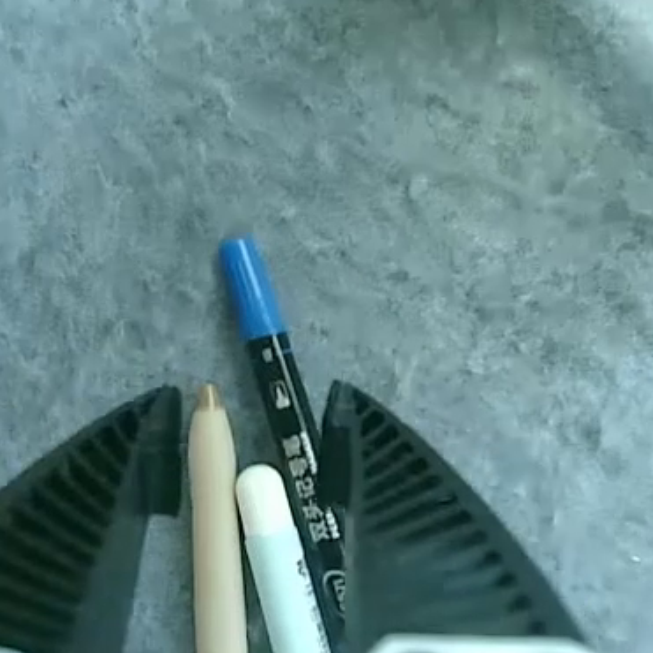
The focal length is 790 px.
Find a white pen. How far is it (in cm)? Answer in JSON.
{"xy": [275, 564], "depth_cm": 17.4}
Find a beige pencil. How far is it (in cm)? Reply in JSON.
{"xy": [215, 544], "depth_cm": 17.7}
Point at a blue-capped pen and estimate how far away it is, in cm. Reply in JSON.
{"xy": [254, 293], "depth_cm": 18.8}
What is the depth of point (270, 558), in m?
0.174
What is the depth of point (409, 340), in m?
0.194
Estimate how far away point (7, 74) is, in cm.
20.7
